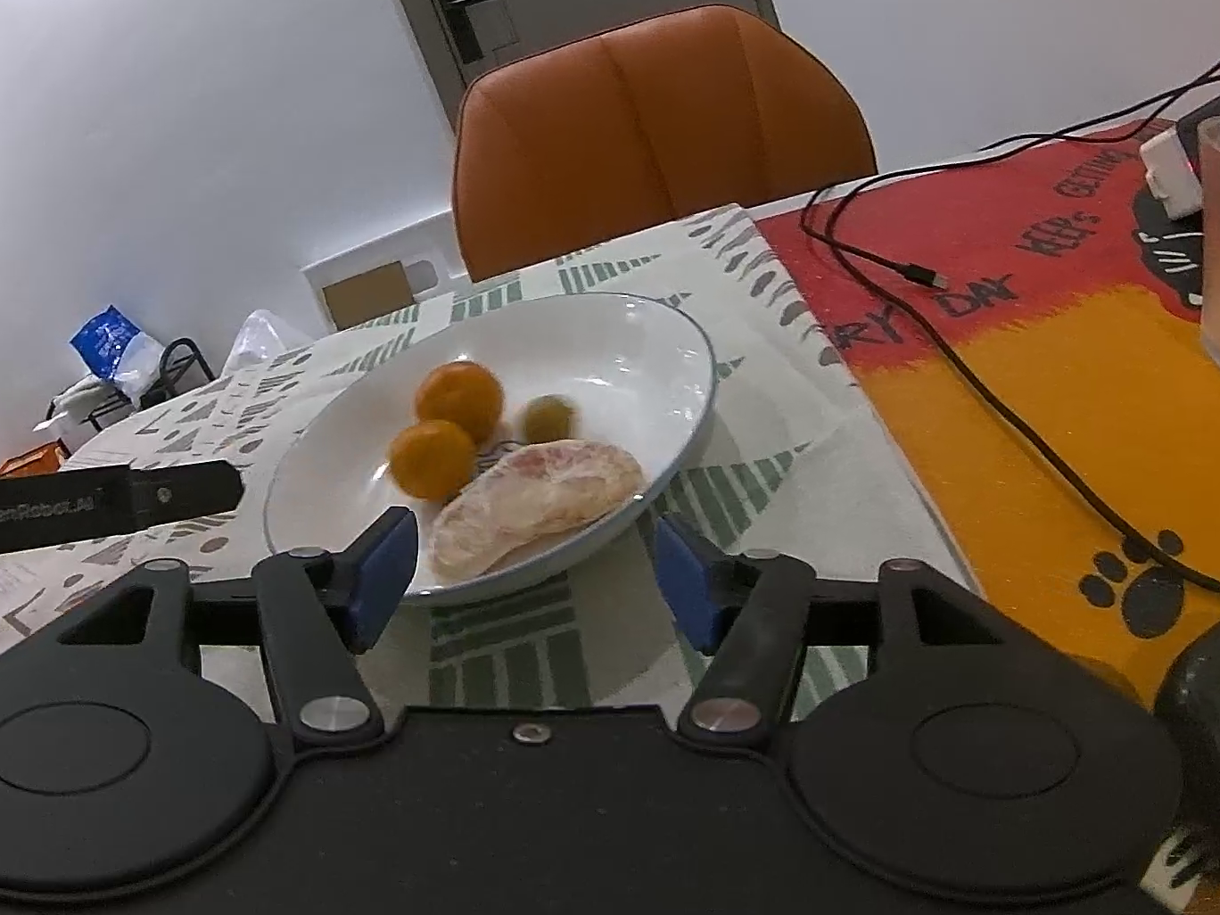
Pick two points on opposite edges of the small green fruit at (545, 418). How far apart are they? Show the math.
True size ≈ 2.6 cm
Edge pixels: (519, 421), (577, 416)
Size in pixels = √((577 − 519)² + (421 − 416)²) = 58 px
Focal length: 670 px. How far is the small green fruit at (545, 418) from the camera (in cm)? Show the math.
Distance from the camera = focal length × true size ÷ size in pixels = 670 × 2.6 ÷ 58 = 30.0 cm
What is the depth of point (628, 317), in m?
0.320
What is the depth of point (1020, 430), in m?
0.201
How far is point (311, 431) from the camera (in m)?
0.327
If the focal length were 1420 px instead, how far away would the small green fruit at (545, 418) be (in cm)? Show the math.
Distance from the camera = focal length × true size ÷ size in pixels = 1420 × 2.6 ÷ 58 = 63.7 cm
